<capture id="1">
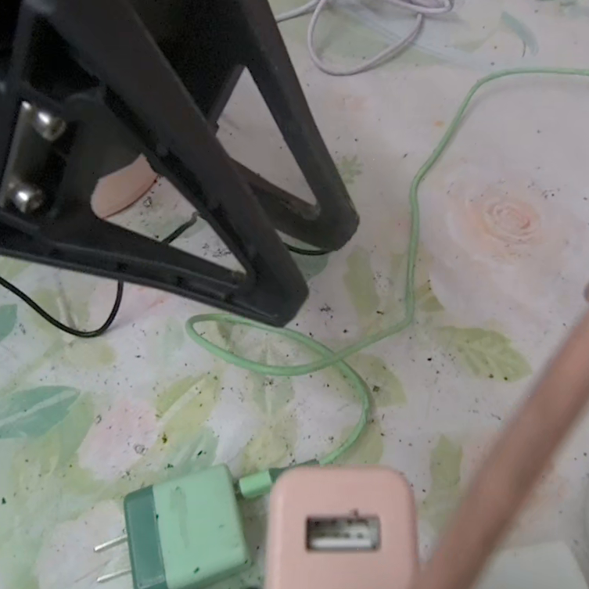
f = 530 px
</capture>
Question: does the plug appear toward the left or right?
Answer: Left.

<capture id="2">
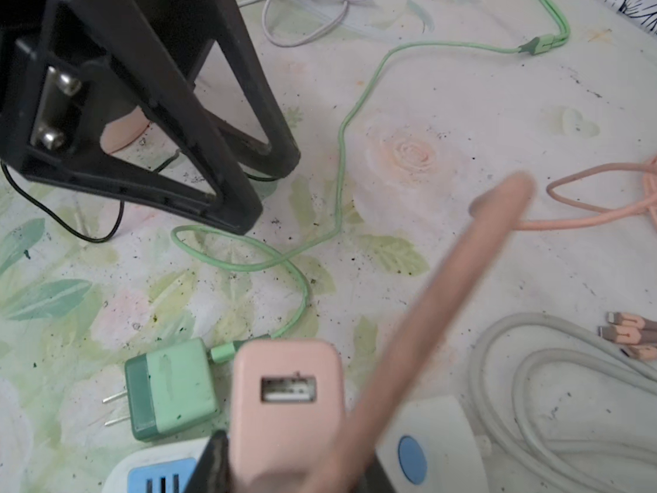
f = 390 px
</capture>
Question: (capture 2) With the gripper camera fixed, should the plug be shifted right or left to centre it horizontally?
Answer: Right.

